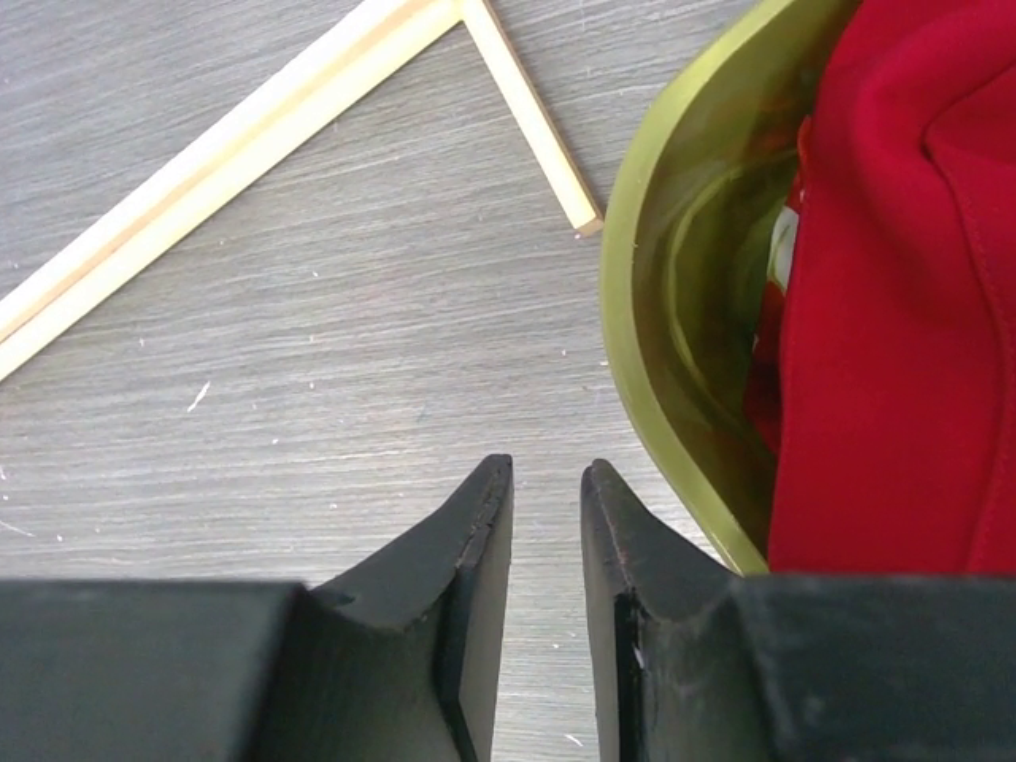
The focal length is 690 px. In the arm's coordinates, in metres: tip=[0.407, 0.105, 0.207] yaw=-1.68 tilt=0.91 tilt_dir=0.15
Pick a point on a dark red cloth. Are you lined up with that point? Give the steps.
Dark red cloth: pixel (1012, 329)
Spot straight below the gripper: (675, 424)
Error right in the image ~ 0.088 m
Error up in the image ~ 0.029 m
Image right, in the arm's axes = (cos(yaw), sin(yaw)) = (cos(-1.68), sin(-1.68)) = (-0.109, -0.994)
Image up, in the arm's axes = (-sin(yaw), cos(yaw)) = (0.994, -0.109)
Move = error right * image right + error up * image up = 0.088 * (-0.109, -0.994) + 0.029 * (0.994, -0.109) = (0.019, -0.091) m
Target = tip + move = (0.407, 0.105) + (0.019, -0.091) = (0.426, 0.014) m
Length of the move = sqrt(0.019**2 + (-0.091)**2) = 0.093 m
Lined up (within 0.02 m)? 0.093 >= 0.02, so no
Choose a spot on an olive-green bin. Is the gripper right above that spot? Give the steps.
Olive-green bin: pixel (707, 167)
Spot straight below the gripper: (675, 424)
Error right in the image ~ 0.029 m
Error up in the image ~ 0.082 m
Image right, in the arm's axes = (cos(yaw), sin(yaw)) = (cos(-1.68), sin(-1.68)) = (-0.109, -0.994)
Image up, in the arm's axes = (-sin(yaw), cos(yaw)) = (0.994, -0.109)
Move = error right * image right + error up * image up = 0.029 * (-0.109, -0.994) + 0.082 * (0.994, -0.109) = (0.078, -0.038) m
Target = tip + move = (0.407, 0.105) + (0.078, -0.038) = (0.485, 0.067) m
Length of the move = sqrt(0.078**2 + (-0.038)**2) = 0.087 m
Lined up (within 0.02 m)? 0.087 >= 0.02, so no
